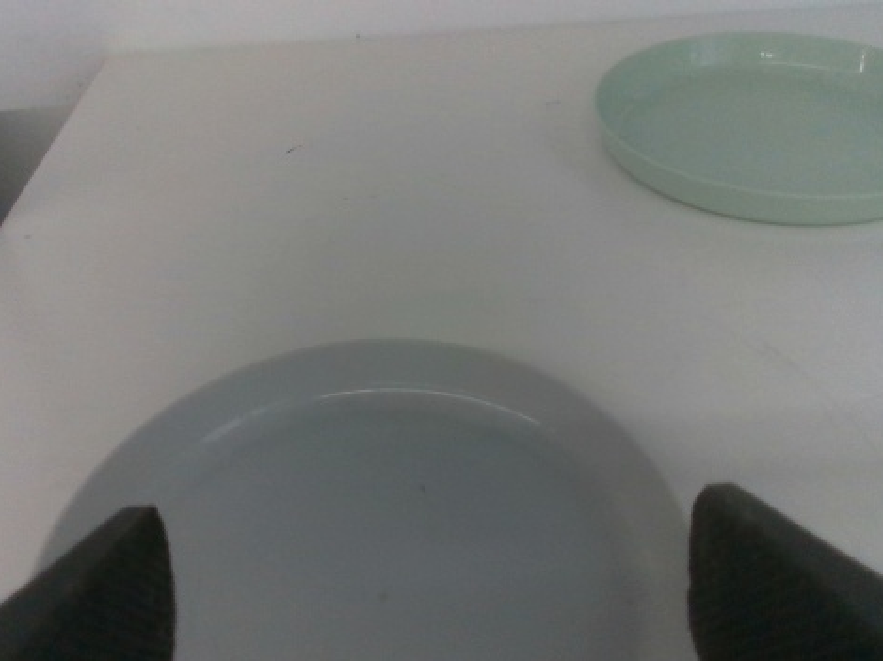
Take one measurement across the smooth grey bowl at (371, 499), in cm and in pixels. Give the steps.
Real size ≈ 19.5 cm
Edge pixels: (66, 509), (676, 509)
Size in the image = 676 − 66 = 610 px
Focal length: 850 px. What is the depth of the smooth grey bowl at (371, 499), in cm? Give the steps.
Depth = focal length × real size ÷ size in the image = 850 × 19.5 ÷ 610 = 27.2 cm
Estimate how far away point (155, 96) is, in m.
0.553
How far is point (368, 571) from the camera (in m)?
0.255
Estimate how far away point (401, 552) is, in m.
0.259
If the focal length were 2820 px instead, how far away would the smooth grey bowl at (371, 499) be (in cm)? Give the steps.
Depth = focal length × real size ÷ size in the image = 2820 × 19.5 ÷ 610 = 90.1 cm
